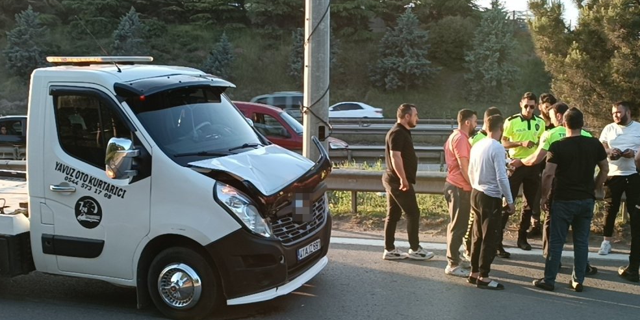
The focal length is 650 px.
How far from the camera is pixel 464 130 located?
6734mm

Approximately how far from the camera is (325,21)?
839 centimetres

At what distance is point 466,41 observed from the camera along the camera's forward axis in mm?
39376

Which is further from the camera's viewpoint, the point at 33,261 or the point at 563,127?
the point at 563,127

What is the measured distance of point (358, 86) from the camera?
4019 centimetres

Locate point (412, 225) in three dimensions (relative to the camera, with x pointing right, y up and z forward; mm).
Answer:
(1037, -733, 7227)

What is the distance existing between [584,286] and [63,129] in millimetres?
5028

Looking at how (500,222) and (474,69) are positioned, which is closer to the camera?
(500,222)

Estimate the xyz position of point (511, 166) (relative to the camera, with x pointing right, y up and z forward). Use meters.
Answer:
(2.28, -0.08, 7.61)

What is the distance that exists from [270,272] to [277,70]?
120 ft

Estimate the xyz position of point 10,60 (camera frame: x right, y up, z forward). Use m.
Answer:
(-18.52, 5.92, 40.24)

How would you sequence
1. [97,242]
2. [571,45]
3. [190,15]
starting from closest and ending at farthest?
[97,242] → [571,45] → [190,15]

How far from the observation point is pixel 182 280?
5.24 meters

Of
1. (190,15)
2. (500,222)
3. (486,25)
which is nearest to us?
(500,222)

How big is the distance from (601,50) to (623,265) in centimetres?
390

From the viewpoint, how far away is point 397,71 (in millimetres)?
38356

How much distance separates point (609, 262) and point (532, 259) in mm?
842

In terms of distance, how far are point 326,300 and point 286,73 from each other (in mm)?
35354

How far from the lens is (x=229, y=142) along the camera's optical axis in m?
5.92

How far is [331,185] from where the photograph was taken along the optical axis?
9703 mm

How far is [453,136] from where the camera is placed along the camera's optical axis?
22.3ft

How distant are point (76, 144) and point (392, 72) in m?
33.8

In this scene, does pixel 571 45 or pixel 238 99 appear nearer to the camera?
pixel 571 45
